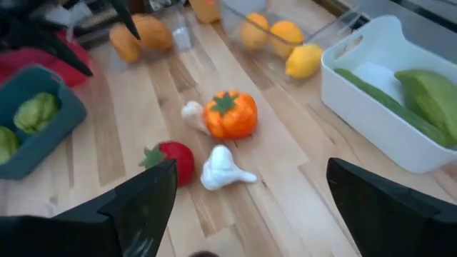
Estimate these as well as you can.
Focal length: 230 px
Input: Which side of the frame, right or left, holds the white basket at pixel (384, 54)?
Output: Right.
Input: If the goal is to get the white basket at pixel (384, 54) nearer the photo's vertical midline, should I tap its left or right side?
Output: Right.
